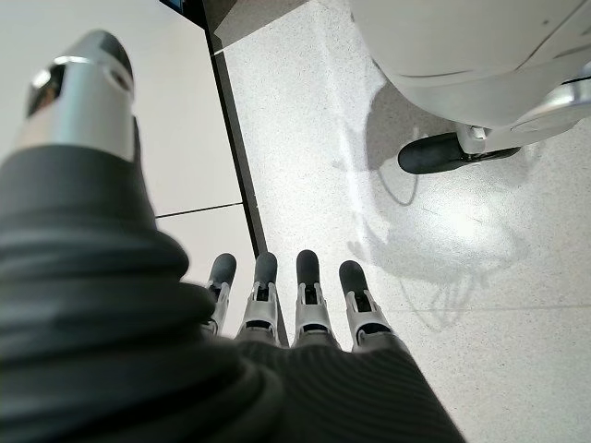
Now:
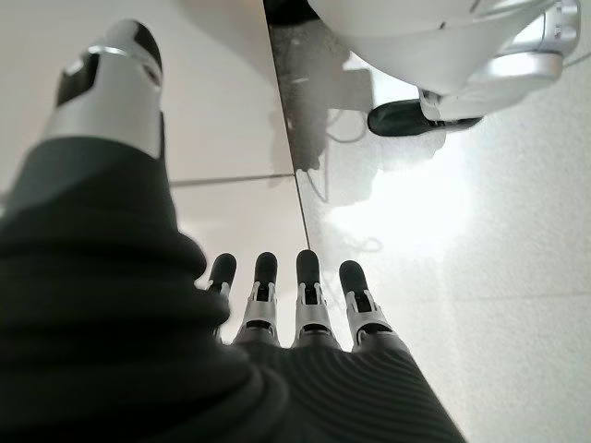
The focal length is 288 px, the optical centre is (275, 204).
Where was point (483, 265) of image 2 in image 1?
[410, 275]
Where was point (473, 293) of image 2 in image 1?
[404, 301]
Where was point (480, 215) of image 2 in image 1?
[402, 230]
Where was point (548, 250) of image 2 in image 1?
[466, 262]
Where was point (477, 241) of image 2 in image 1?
[402, 253]
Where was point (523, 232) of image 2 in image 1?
[440, 245]
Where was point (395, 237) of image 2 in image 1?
[336, 250]
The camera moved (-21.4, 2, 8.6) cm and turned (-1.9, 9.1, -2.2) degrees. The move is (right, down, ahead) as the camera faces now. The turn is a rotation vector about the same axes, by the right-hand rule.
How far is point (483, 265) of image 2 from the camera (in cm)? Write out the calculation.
Same point in image 1: (410, 275)
Lens distortion: too large to triangulate
Estimated depth ~ 55.0 cm
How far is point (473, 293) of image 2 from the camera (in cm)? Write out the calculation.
Same point in image 1: (404, 301)
Lens distortion: too large to triangulate
Estimated depth ~ 56.3 cm
